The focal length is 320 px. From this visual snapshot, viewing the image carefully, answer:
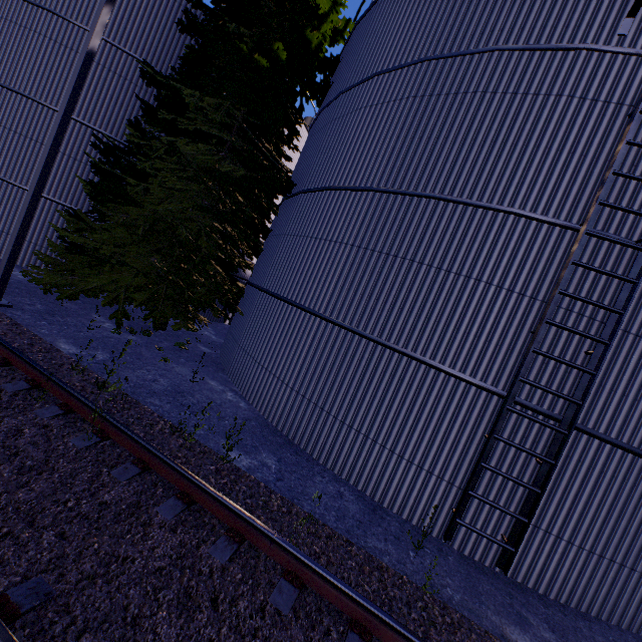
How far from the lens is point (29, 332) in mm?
6848

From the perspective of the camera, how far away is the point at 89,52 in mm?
7488

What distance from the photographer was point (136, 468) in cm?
402

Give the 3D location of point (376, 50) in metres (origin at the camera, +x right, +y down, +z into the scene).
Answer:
(1.49, -7.22, 8.57)

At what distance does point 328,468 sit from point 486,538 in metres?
2.89

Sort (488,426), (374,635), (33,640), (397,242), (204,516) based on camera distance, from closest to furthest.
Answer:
1. (33,640)
2. (374,635)
3. (204,516)
4. (488,426)
5. (397,242)

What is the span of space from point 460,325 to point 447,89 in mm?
5012

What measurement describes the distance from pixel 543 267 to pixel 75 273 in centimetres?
1316

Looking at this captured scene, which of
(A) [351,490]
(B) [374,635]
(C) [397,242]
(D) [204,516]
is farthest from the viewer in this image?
(C) [397,242]

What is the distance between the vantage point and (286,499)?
4.93m

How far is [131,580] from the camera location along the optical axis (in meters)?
2.77

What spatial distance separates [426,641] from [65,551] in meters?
3.43

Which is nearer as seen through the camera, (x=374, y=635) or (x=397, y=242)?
(x=374, y=635)

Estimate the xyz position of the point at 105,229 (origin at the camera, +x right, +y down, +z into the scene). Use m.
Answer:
(-7.65, -3.26, 11.41)

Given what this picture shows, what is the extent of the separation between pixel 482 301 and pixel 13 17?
18382 millimetres

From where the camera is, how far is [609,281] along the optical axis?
17.4 feet

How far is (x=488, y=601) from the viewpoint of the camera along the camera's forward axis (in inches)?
182

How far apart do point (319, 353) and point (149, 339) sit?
234 inches

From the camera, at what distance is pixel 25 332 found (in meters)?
6.73

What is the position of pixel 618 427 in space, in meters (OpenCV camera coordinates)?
(4.85, 1.74, 5.24)

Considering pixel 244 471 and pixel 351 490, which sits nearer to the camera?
pixel 244 471

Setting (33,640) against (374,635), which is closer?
(33,640)

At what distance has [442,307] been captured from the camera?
6055 mm
